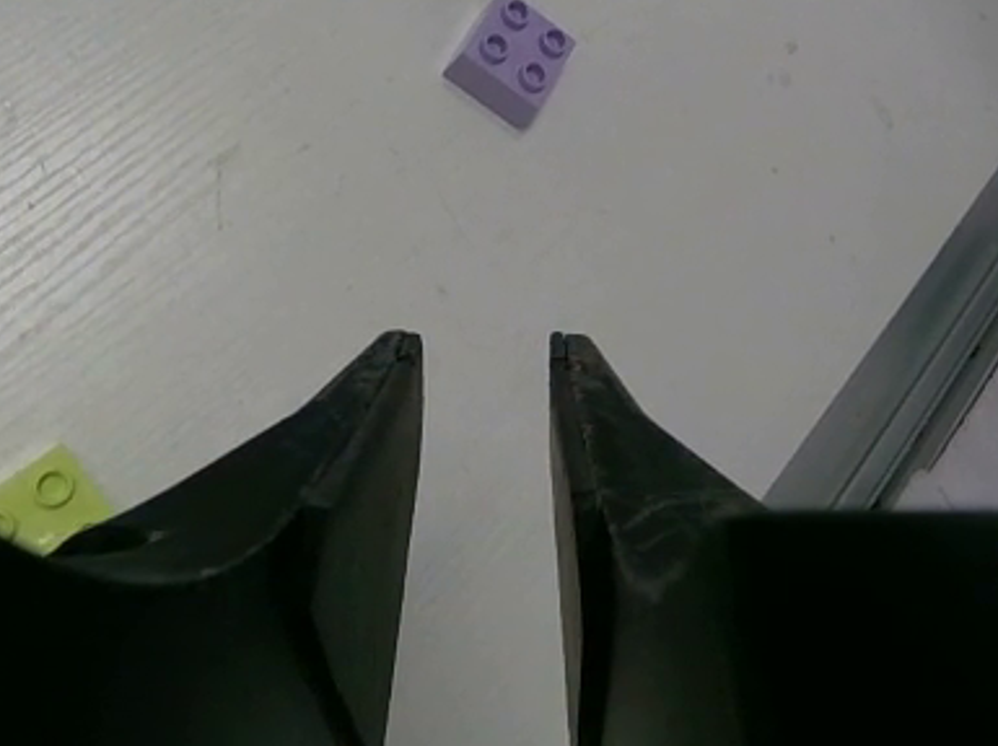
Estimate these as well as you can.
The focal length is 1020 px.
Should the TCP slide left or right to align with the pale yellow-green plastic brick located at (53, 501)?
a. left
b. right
a
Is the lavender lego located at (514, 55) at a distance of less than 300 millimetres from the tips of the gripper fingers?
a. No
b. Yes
b
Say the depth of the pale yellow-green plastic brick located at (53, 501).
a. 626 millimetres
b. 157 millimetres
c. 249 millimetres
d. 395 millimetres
c
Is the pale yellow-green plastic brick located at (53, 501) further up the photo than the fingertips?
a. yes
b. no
b
